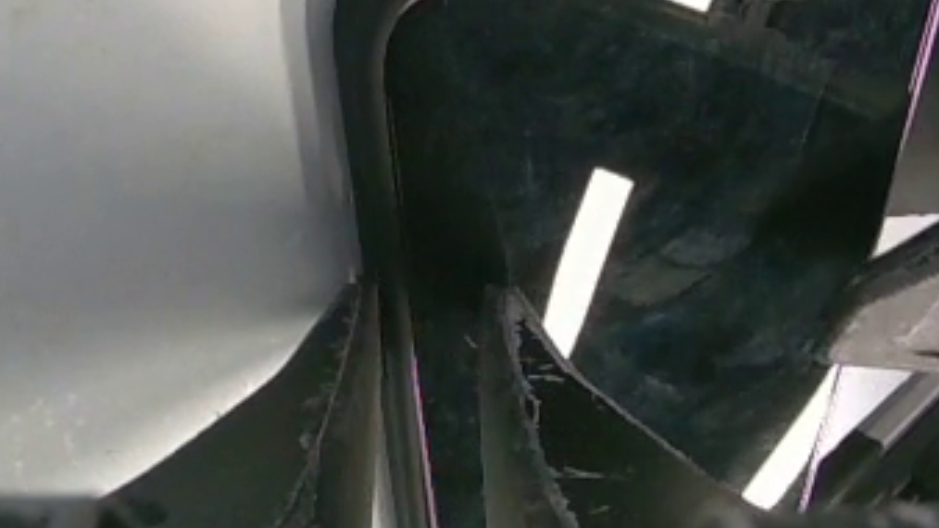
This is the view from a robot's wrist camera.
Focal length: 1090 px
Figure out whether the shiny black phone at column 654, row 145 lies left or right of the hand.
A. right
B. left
A. right
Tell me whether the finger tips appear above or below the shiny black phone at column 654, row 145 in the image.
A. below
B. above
A. below
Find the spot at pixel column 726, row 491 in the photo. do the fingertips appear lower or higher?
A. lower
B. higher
B. higher
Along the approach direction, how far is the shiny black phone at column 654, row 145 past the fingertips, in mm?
11 mm
